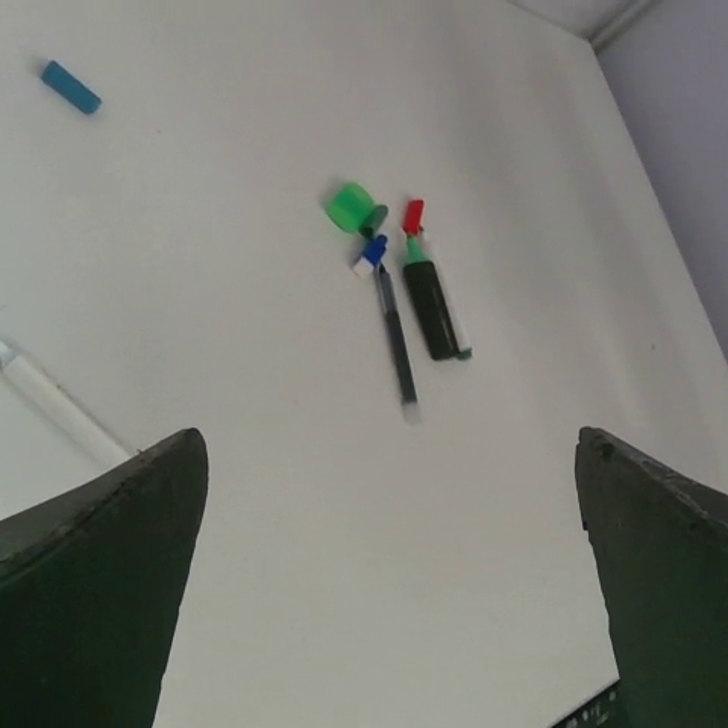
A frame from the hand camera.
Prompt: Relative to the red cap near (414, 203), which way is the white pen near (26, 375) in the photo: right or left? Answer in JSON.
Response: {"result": "left"}

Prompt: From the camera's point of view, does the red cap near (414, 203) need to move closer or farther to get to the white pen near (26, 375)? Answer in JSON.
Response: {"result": "closer"}

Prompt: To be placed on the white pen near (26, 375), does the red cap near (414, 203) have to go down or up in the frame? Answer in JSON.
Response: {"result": "down"}

